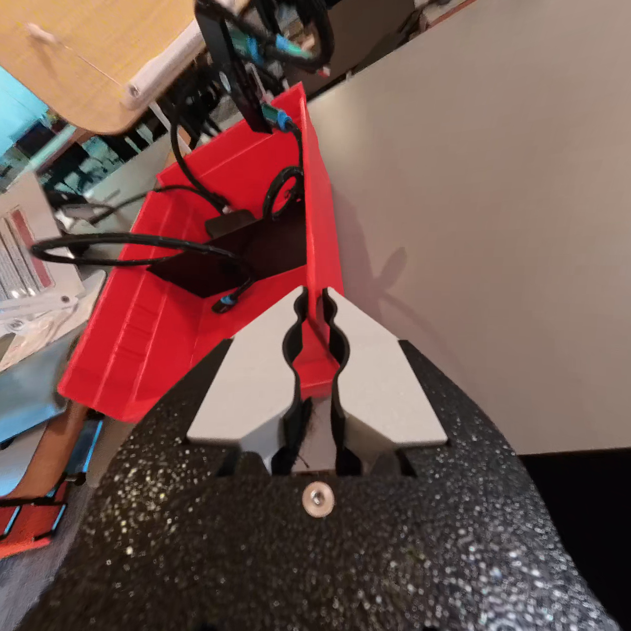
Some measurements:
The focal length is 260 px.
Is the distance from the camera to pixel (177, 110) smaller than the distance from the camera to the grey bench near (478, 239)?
No

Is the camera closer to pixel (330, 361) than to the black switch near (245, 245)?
Yes

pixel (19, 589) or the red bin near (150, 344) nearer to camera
The red bin near (150, 344)

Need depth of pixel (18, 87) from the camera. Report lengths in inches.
125 in

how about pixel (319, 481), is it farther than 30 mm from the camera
Yes

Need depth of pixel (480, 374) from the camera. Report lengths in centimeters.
18 cm

